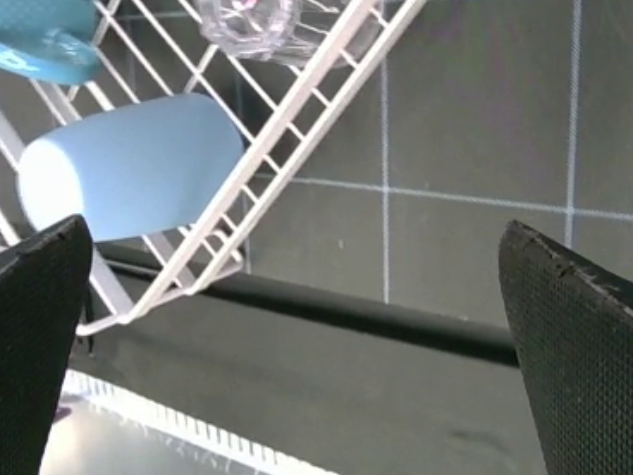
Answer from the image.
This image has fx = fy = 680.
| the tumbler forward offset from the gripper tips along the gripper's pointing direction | 13 centimetres. |
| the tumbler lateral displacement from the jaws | Left 8 centimetres. |
